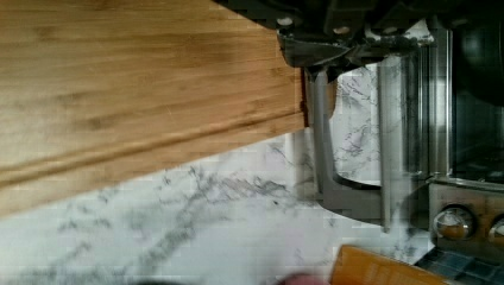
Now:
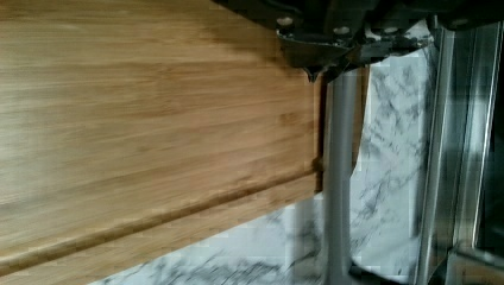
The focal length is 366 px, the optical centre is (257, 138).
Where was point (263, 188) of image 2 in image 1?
[264, 120]
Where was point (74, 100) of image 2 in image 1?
[140, 56]
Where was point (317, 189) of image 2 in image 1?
[305, 124]
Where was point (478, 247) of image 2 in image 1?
[451, 177]
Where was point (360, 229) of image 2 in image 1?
[349, 164]
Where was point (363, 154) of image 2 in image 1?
[344, 104]
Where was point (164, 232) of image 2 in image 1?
[200, 143]
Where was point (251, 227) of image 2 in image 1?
[260, 155]
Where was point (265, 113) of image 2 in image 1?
[259, 66]
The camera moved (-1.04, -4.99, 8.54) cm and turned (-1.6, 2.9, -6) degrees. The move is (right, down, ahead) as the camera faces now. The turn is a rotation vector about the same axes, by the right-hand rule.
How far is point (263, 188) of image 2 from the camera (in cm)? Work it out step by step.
Same point in image 1: (264, 120)
Lens distortion: small
Without the rotation = (264, 120) rotated by (1.6, -2.9, 6) degrees = (248, 110)
Parallax in y = 110 - 188 = -78 px
Pixels from centre = 110 - 138 = -28 px
Depth = (focal length · move down - pixels from centre · move ahead) / parallax = (366 · (-4.99) - (-28) · 8.54) / (-78) = (-1826.34 - (-239.12)) / (-78) = -1587.22 / (-78) = 20.3 cm
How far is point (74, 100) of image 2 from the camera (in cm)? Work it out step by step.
Same point in image 1: (140, 56)
Lens distortion: small
Without the rotation = (140, 56) rotated by (1.6, -2.9, 6) degrees = (128, 31)
Parallax in y = 31 - 100 = -69 px
Pixels from centre = 31 - 138 = -107 px
Depth = (focal length · move down - pixels from centre · move ahead) / parallax = (366 · (-4.99) - (-107) · 8.54) / (-69) = (-1826.34 - (-913.78)) / (-69) = -912.56 / (-69) = 13.2 cm
